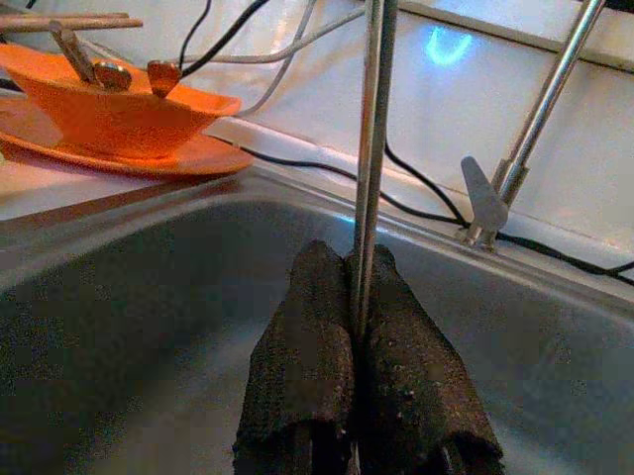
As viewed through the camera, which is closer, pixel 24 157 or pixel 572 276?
pixel 24 157

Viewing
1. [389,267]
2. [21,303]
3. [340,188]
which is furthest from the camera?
[340,188]

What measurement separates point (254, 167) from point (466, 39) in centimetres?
25.5

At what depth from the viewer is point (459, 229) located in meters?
0.420

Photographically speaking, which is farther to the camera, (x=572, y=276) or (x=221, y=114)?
(x=572, y=276)

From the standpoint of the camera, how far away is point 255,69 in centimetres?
45.3

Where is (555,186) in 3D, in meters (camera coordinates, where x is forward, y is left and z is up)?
(0.422, -0.255, 0.051)

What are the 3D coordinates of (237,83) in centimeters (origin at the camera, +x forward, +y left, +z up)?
(46.7, 9.4, 17.8)

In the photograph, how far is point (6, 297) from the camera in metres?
0.160

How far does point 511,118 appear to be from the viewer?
1.346 feet

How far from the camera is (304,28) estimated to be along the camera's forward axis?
42.4 cm

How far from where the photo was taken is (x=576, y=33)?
33.0 centimetres

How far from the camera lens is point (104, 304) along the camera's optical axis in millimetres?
222

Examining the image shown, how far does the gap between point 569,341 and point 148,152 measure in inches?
15.72

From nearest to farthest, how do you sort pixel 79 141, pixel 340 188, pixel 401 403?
pixel 401 403 → pixel 79 141 → pixel 340 188

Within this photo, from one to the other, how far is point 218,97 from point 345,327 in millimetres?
376

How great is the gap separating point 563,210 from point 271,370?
0.461 metres

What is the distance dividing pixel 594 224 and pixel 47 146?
50.8 cm

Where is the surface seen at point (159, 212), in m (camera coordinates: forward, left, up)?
(0.265, 0.105, 0.015)

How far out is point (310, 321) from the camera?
64mm

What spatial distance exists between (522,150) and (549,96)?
0.164 feet

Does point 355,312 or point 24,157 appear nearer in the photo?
point 355,312

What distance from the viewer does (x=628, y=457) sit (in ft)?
1.093
